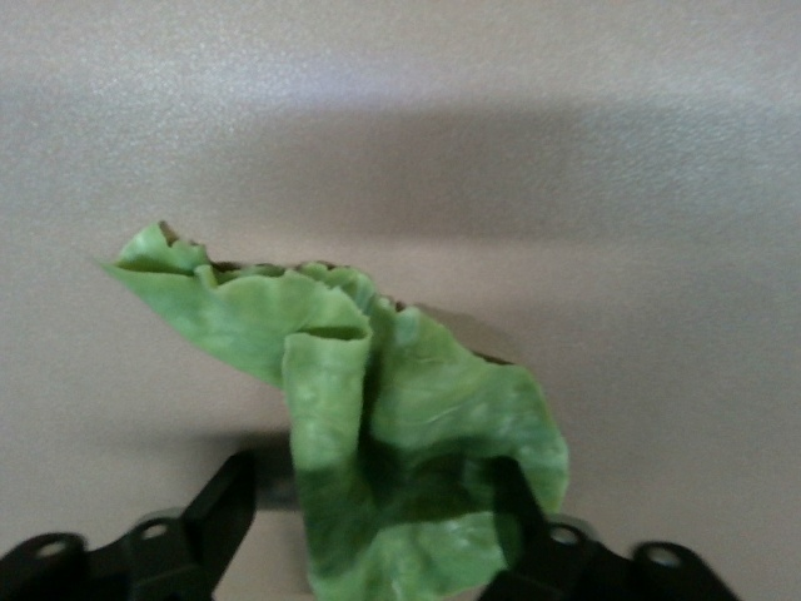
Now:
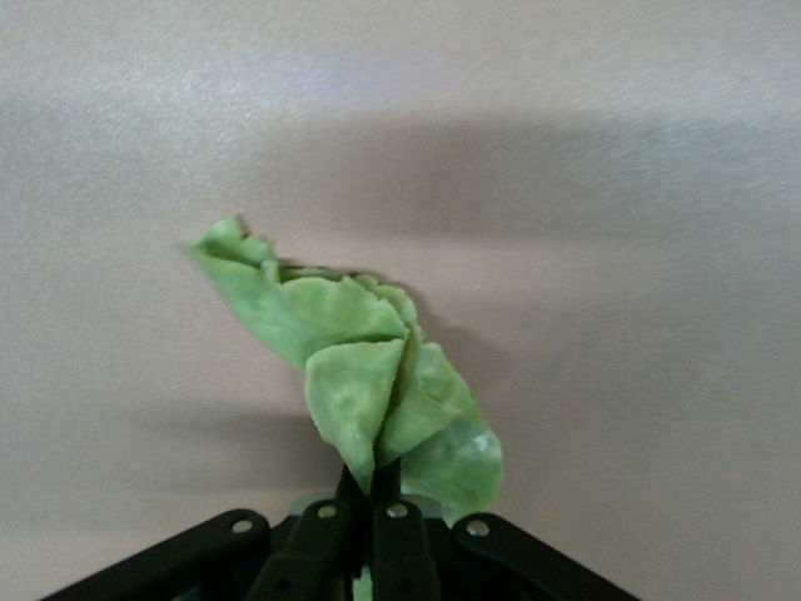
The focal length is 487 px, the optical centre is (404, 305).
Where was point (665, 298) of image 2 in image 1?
[764, 278]
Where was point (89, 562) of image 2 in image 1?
hidden
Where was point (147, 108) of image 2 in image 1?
[190, 56]
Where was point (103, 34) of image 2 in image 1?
out of view
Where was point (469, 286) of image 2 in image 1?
[549, 264]
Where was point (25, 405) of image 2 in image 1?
[46, 399]
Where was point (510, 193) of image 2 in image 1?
[600, 158]
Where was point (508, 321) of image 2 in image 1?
[589, 304]
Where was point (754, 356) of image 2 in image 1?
out of view
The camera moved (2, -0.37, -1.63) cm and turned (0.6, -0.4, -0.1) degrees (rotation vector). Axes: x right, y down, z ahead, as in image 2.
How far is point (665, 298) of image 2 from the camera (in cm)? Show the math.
In image 1: (764, 278)
Lens distortion: small
With the camera's turn undone = (764, 278) rotated by (-0.6, 0.4, 0.1) degrees = (769, 284)
Disparity in x = 769 - 665 = 104 px
Pixels from centre = 769 - 404 = 365 px
Depth = (focal length × move right - pixels from centre × move ahead) / disparity = (487 × 2 - 365 × (-1.63)) / 104 = (974 - (-594.95)) / 104 = 1568.95 / 104 = 15.1 cm
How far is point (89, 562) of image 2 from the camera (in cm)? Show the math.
In image 1: hidden, so can't triangulate
Estimated depth ≈ 17.8 cm
